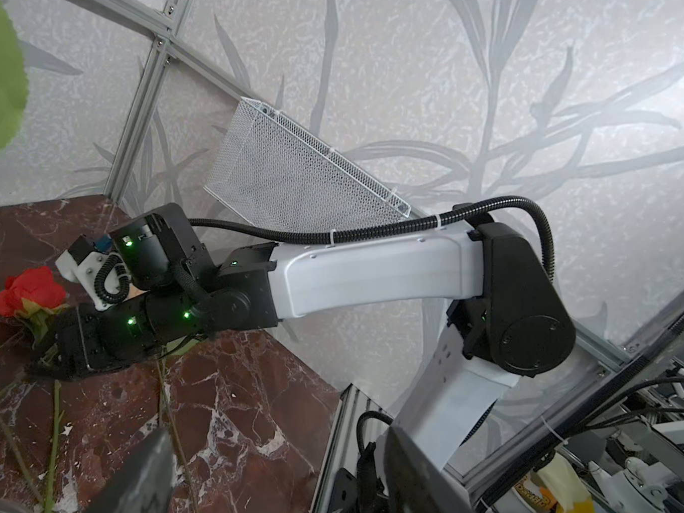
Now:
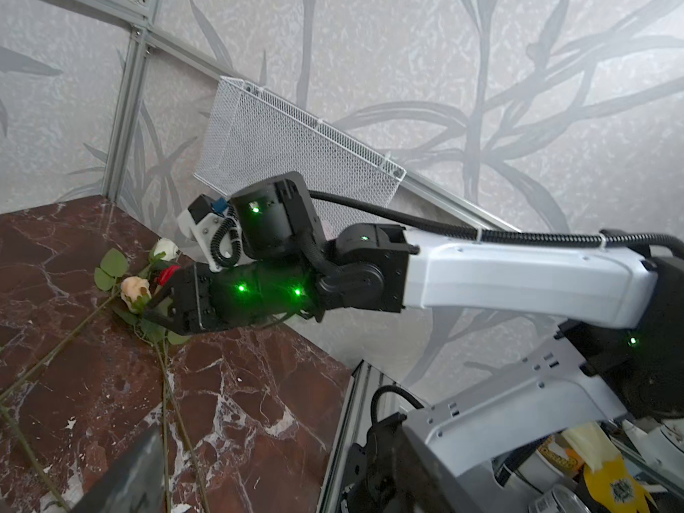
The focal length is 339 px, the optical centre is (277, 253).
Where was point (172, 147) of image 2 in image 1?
[181, 156]
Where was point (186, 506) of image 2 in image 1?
out of view
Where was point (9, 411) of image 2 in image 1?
[5, 412]
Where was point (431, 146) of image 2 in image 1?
[434, 185]
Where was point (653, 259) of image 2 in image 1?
moved
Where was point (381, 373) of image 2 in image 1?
[368, 398]
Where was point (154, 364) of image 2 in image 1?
[152, 373]
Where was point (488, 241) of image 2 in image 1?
moved
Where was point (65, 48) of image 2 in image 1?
[88, 50]
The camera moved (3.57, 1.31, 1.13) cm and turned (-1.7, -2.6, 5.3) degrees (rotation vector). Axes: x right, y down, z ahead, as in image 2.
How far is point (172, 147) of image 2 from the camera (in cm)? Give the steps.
Same point in image 1: (181, 156)
Lens distortion: small, but non-square pixels can throw off triangulation
Depth by eye ≈ 78.5 cm
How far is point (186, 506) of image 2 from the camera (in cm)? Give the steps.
Same point in image 1: out of view, so can't triangulate
Depth by eye ≈ 38.8 cm
